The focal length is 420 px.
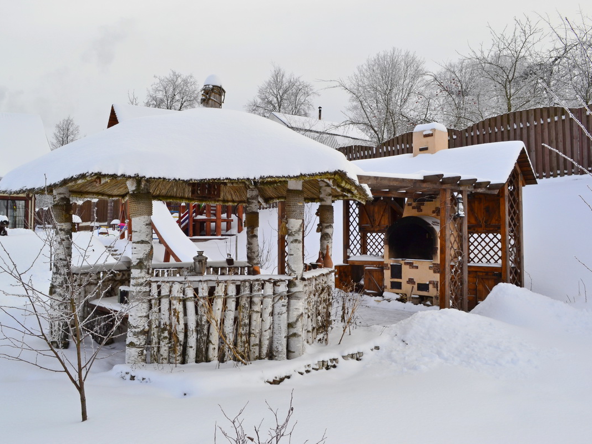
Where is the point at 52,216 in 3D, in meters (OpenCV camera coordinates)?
(-2.93, -0.07, 4.97)

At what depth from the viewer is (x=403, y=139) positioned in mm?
16875

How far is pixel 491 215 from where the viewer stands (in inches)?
407

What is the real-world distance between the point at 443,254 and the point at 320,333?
3.54m

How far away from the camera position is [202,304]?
509cm

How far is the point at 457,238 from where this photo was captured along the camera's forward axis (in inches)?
377

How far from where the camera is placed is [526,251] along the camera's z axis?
1118 centimetres

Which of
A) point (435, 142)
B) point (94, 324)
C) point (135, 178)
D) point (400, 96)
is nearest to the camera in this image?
point (135, 178)

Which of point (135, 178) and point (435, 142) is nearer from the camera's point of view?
point (135, 178)

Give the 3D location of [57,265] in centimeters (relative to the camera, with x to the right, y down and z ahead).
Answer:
(-337, 61, 584)

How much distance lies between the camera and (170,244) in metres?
11.4

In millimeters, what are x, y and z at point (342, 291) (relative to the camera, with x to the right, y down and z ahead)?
(1042, 1561, 9367)

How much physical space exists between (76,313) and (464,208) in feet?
25.3

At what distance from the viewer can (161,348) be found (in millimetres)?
5041

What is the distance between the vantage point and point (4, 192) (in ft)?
18.1

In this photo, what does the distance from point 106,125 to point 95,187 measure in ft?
50.6

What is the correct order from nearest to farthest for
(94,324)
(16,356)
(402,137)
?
(16,356) → (94,324) → (402,137)

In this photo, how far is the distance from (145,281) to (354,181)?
298 centimetres

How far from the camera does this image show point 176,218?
20.4 metres

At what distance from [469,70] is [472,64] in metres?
6.63

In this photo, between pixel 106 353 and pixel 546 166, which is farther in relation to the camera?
pixel 546 166

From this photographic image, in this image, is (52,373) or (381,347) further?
(381,347)

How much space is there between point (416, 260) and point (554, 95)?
792 cm
